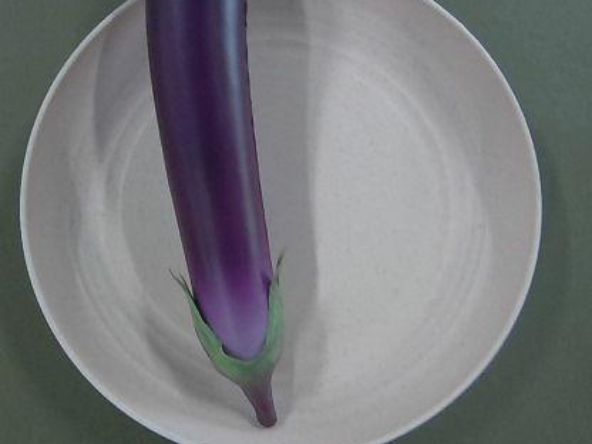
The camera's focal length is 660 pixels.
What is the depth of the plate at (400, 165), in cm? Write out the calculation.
Actual size ≈ 22.8 cm
Edge pixels: (35, 293), (529, 131)
Size in pixels = √((529 - 35)² + (293 - 131)²) = 520 px
Distance from the camera = focal length × actual size / size in pixels = 660 × 22.8 / 520 = 28.9 cm
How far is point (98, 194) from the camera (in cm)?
31.2
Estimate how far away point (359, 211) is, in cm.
31.4
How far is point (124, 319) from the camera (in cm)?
30.5
